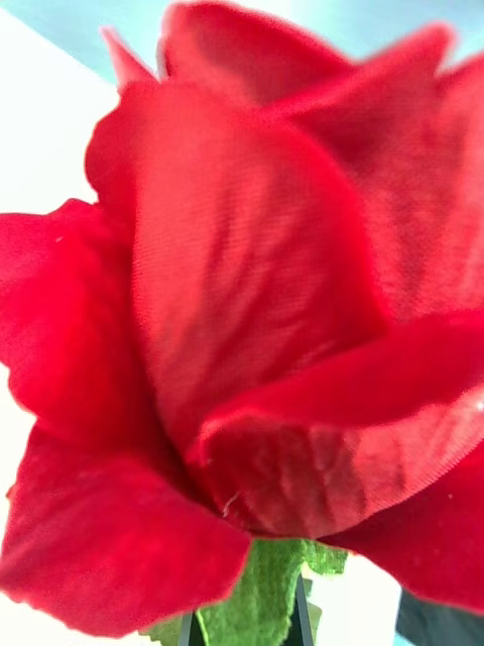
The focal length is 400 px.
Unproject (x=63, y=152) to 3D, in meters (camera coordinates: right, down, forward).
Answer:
(-0.112, -0.111, 0.254)

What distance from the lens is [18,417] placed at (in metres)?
0.232

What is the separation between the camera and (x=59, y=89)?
9.93 inches

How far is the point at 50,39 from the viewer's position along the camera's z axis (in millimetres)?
250

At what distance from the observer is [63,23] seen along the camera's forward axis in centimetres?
25.4

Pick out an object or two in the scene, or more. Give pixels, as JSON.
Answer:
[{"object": "red flower", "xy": [251, 303]}]

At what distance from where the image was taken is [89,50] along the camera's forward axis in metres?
0.264

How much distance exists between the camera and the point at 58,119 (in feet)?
0.827

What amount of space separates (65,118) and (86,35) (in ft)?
0.203

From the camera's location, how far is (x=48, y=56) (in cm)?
24.9

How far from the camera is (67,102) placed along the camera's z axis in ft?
0.836

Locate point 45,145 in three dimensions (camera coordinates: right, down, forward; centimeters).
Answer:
(-12.0, -11.3, 24.8)
